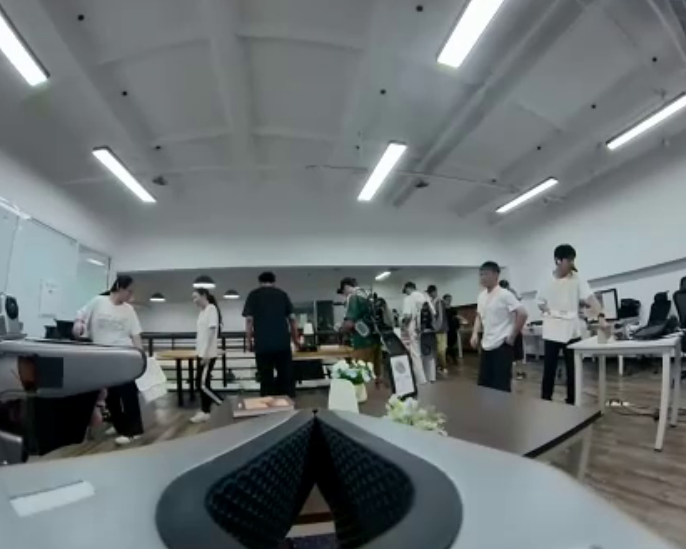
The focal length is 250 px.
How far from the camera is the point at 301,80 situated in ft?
7.978

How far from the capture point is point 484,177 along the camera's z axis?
415.1cm

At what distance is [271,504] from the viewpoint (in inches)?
2.49

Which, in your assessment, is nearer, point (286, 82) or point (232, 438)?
point (232, 438)

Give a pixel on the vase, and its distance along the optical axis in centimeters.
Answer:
(344, 396), 53.0 centimeters

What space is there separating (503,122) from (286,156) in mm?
3134

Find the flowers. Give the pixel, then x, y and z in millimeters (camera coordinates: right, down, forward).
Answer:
[416,416], at (204, 379, 616)

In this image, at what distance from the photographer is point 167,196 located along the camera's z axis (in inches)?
149.61

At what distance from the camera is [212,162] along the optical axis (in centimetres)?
352.8

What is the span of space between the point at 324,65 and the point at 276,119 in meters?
1.000

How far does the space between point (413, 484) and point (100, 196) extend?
5.136 meters

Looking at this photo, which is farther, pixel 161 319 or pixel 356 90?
pixel 161 319

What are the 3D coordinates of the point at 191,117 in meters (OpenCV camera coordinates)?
(-1.891, -2.041, 2.593)

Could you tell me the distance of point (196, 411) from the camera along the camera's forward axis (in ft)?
8.320

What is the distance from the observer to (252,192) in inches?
164.49

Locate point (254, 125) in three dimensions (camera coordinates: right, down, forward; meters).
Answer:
(-1.163, -2.039, 3.023)

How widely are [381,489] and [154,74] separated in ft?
11.402

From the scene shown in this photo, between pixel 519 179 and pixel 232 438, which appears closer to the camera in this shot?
pixel 232 438

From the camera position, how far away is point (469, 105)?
8.357 feet
